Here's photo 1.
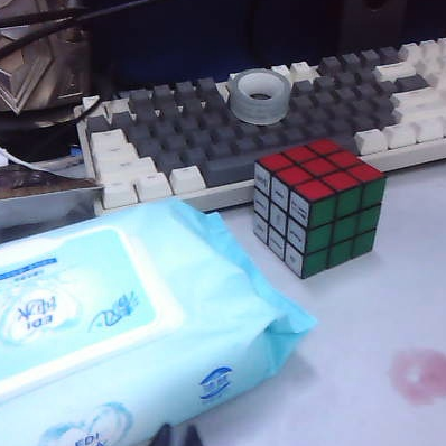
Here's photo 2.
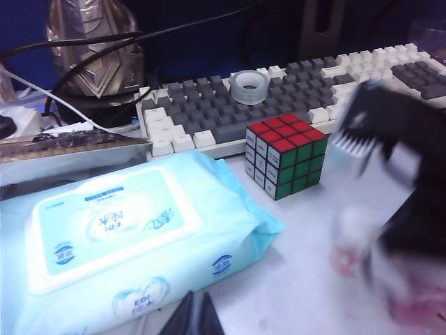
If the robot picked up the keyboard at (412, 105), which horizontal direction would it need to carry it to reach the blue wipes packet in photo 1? left
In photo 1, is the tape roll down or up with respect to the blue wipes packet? up
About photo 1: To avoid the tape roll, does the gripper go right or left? left
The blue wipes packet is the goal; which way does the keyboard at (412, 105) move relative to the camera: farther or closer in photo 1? closer
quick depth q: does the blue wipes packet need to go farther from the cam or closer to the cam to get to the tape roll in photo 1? farther
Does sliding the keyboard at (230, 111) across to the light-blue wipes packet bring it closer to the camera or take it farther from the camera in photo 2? closer
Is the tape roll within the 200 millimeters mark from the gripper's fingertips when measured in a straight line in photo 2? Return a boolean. False
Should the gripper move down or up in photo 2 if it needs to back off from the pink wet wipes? up
